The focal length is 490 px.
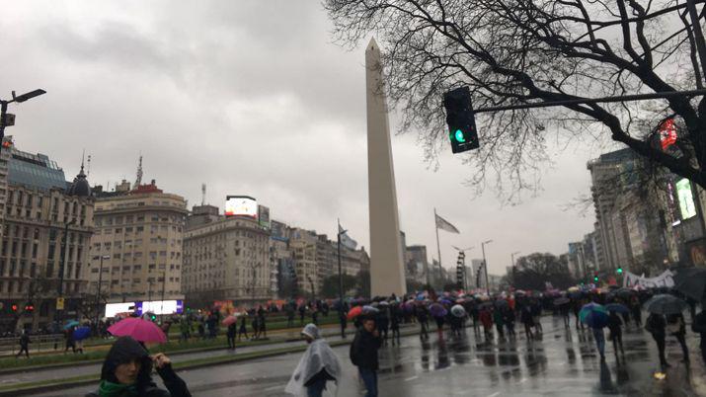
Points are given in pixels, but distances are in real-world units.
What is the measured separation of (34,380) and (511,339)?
62.2 feet

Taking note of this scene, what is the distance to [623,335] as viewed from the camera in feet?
72.1

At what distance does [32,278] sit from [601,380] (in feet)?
265

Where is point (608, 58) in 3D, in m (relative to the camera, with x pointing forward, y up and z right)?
(11.14, 3.17, 5.80)

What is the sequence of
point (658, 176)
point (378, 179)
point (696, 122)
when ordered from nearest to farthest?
point (696, 122) → point (658, 176) → point (378, 179)

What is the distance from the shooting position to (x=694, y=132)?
420 inches

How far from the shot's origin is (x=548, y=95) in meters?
11.4

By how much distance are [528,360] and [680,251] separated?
73082 millimetres

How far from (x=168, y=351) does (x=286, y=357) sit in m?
7.24

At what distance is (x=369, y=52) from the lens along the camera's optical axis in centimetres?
3684

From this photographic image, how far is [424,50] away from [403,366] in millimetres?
9287

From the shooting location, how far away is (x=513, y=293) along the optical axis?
3988 cm

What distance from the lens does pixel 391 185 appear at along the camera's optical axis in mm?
37969

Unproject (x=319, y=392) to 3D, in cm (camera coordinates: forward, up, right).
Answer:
(673, -266, -46)

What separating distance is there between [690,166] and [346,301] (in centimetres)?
3505

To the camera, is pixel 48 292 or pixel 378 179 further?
pixel 48 292

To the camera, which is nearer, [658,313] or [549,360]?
[658,313]

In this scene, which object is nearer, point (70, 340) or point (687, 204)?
point (70, 340)

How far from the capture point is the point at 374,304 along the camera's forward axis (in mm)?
25625

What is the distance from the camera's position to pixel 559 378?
1141cm

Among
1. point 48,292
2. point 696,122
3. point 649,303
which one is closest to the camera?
point 696,122

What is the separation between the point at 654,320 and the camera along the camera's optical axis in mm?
12062

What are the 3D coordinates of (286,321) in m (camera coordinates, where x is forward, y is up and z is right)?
(50.94, -12.76, -6.87)
